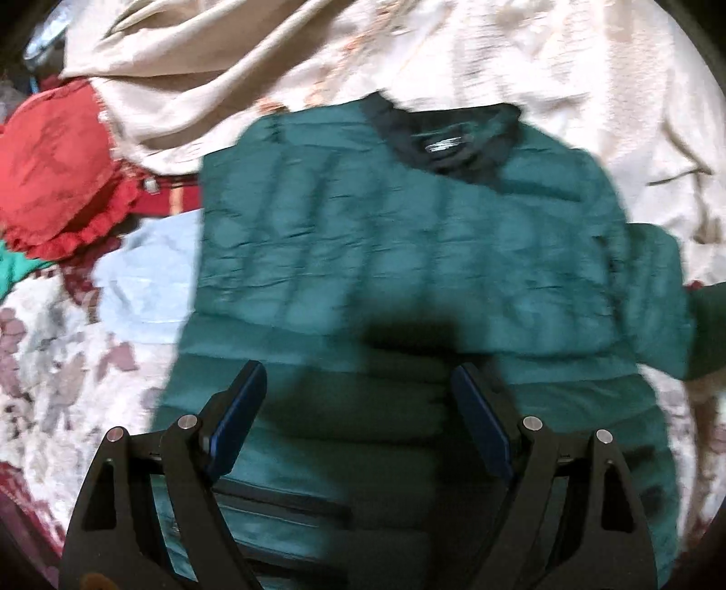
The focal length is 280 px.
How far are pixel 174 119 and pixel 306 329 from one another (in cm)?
32.8

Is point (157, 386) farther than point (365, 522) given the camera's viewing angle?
Yes

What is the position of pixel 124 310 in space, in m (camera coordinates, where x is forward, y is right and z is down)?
(0.217, -0.251, 0.014)

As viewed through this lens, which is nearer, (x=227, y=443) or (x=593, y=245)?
(x=227, y=443)

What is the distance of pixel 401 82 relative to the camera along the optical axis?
25.1 centimetres

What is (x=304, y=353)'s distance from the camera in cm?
19.1

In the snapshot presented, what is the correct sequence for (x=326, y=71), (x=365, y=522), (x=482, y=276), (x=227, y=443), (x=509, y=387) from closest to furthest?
(x=227, y=443)
(x=365, y=522)
(x=509, y=387)
(x=482, y=276)
(x=326, y=71)

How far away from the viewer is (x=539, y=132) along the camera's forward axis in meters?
0.236

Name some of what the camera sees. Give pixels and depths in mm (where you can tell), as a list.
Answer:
- green quilted jacket [409,254]: 213 mm
- floral bedspread [55,363]
- red cushion [55,173]
- pale blue cloth [150,282]: 238 mm

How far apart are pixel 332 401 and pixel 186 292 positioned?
195 mm

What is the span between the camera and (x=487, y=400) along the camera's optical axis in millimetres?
83

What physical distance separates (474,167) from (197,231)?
0.302m

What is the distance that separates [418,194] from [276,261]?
13.2 centimetres

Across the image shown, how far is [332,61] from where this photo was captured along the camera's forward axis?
0.790 ft

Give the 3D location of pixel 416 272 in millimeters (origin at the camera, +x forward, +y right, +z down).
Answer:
(208, 42, -19)

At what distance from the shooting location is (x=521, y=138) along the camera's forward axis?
0.768ft

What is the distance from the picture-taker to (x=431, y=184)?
0.744ft

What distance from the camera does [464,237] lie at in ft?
0.708
